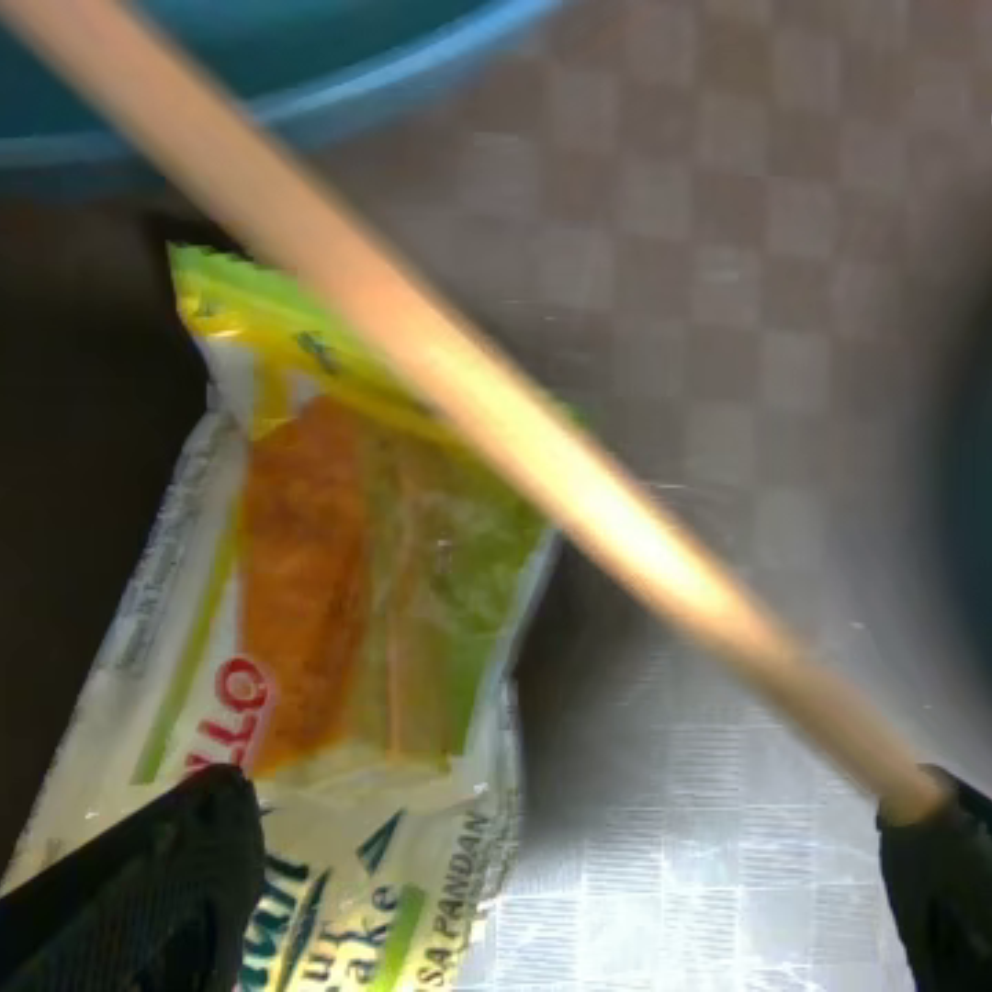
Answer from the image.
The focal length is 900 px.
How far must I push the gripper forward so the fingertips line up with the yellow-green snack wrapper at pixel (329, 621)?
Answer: 25 mm
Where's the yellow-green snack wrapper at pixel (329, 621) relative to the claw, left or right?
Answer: left
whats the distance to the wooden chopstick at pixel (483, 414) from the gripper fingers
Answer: 49 mm
